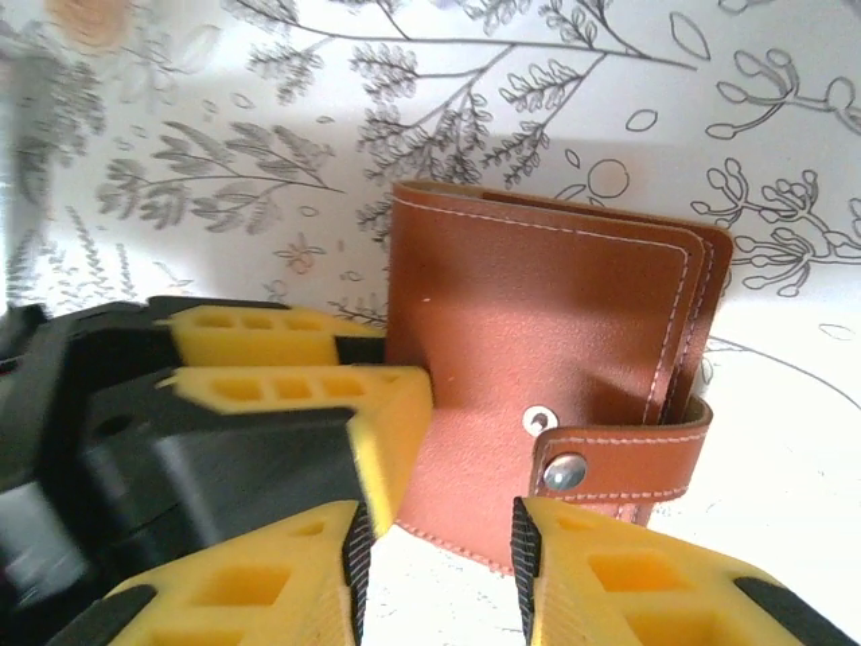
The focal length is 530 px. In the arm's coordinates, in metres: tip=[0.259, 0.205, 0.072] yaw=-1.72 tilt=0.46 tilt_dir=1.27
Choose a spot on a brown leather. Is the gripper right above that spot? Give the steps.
Brown leather: pixel (567, 308)
Going straight down, the gripper lands at: (516, 406)
Offset right in the image ≈ 0.010 m
Offset up in the image ≈ 0.027 m
Image right, in the arm's axes = (cos(yaw), sin(yaw)) = (cos(-1.72), sin(-1.72)) = (-0.149, -0.989)
Image up, in the arm's axes = (-sin(yaw), cos(yaw)) = (0.989, -0.149)
Move = offset right × image right + offset up × image up = 0.010 × (-0.149, -0.989) + 0.027 × (0.989, -0.149) = (0.025, -0.014) m
Target = tip + move = (0.259, 0.205) + (0.025, -0.014) = (0.284, 0.191) m
Length of the move = √(0.025² + (-0.014)²) = 0.029 m
Lined up (within 0.02 m)? 0.029 ≥ 0.02, so no
